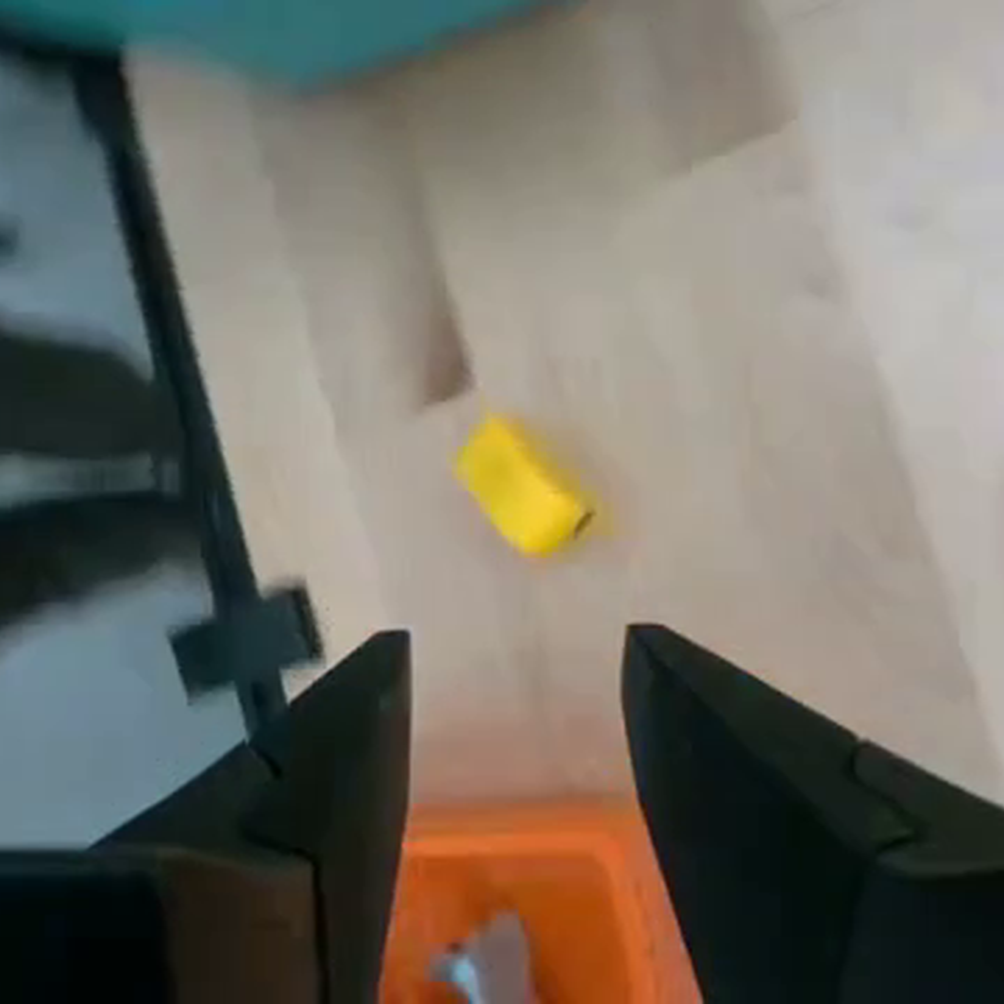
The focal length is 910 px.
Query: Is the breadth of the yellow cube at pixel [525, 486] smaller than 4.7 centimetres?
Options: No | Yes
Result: Yes
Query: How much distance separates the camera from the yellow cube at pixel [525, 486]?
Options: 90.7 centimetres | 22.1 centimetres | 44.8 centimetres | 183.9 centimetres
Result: 22.1 centimetres
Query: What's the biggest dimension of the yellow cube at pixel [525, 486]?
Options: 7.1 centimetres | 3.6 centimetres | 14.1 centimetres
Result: 3.6 centimetres
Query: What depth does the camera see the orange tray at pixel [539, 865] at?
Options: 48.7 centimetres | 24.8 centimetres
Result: 24.8 centimetres
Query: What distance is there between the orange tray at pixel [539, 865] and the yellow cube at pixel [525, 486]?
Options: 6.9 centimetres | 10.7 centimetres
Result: 10.7 centimetres
